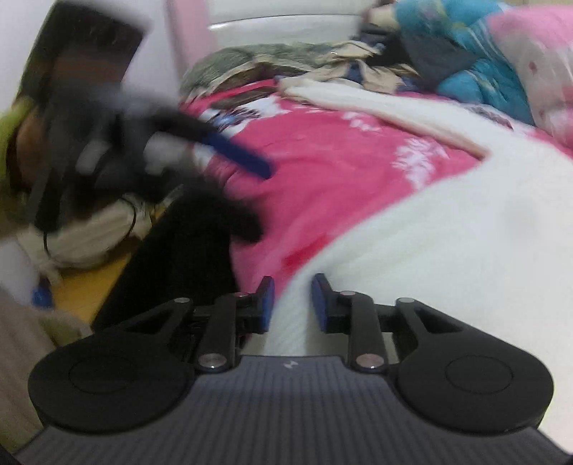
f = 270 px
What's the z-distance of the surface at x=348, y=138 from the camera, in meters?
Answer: 0.291 m, roughly.
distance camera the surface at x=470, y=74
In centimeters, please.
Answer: The camera is 42.7 cm from the surface at x=470, y=74.
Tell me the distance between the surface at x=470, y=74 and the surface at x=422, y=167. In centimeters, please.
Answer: 44.3 cm
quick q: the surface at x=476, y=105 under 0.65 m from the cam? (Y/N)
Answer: Y
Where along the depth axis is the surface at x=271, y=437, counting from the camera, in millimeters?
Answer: That's 35 mm.
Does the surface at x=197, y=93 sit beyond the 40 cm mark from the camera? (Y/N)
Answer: Y
